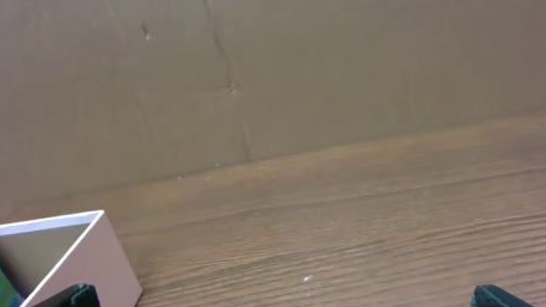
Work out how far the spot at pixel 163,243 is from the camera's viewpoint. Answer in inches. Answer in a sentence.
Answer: Measured from the camera, the spot at pixel 163,243 is 19.1 inches away.
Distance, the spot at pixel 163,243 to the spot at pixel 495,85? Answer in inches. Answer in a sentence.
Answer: The actual distance between the spot at pixel 163,243 and the spot at pixel 495,85 is close to 20.4 inches.
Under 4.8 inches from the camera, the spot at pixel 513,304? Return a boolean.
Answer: true
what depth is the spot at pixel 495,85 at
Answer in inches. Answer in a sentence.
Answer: The spot at pixel 495,85 appears at a camera distance of 22.3 inches.
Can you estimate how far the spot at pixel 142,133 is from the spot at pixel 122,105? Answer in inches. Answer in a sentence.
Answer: The direct distance between the spot at pixel 122,105 and the spot at pixel 142,133 works out to 2.1 inches.
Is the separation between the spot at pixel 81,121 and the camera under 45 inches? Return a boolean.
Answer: true
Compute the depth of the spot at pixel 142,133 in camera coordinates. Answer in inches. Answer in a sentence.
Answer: From the lens, the spot at pixel 142,133 is about 25.1 inches away.
